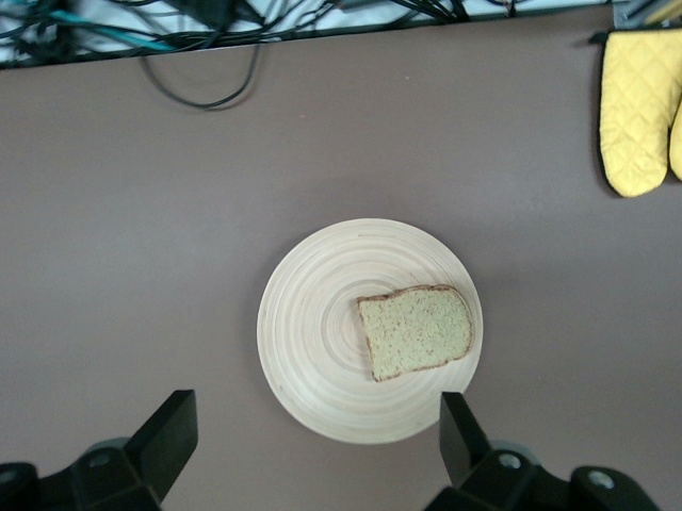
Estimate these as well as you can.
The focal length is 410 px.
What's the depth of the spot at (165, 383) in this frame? Estimated at 57.6 centimetres.
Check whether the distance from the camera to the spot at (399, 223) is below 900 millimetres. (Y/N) Y.
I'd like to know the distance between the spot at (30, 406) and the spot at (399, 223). 56.5 centimetres
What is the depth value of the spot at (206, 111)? Roughly 56.0 centimetres.
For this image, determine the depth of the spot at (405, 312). It's 55.5 centimetres away.
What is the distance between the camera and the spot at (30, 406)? Depth: 56.4 centimetres.
